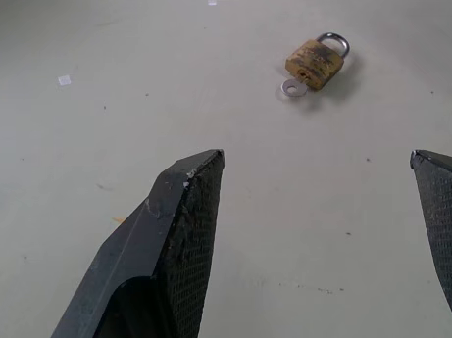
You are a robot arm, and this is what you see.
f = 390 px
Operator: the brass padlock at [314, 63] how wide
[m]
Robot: 0.025
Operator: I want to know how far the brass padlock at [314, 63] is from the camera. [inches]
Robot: 8.1
